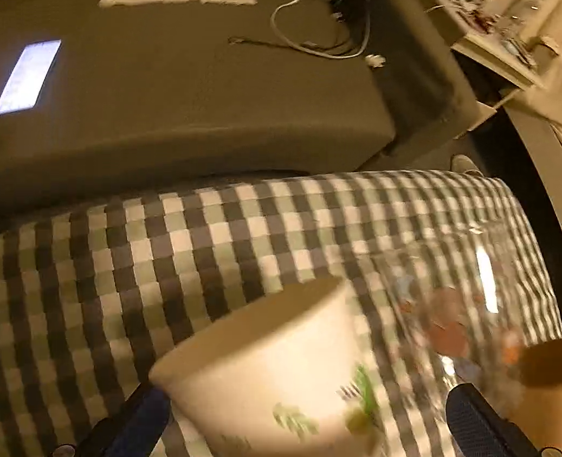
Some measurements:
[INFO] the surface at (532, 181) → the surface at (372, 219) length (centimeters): 137.5
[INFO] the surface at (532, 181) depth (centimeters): 111.4
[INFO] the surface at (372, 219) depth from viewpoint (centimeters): 19.0
